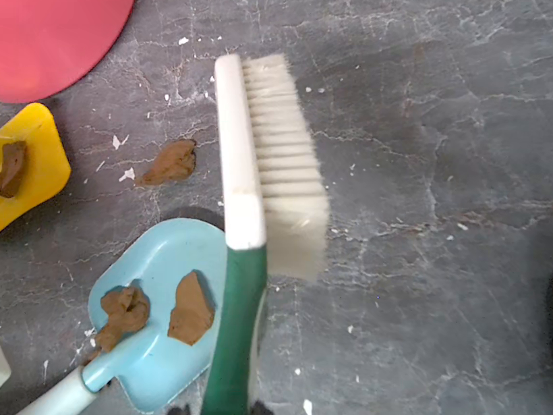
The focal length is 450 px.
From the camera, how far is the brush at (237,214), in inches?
The brush at (237,214) sits about 4.3in away.

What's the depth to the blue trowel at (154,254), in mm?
Depth: 248mm.

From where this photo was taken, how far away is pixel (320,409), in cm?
About 21.5cm from the camera.

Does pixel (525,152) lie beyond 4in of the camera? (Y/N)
Y

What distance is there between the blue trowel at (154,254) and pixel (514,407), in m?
Somewhere around 0.177m.

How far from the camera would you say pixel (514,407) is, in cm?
Depth: 20.0cm.

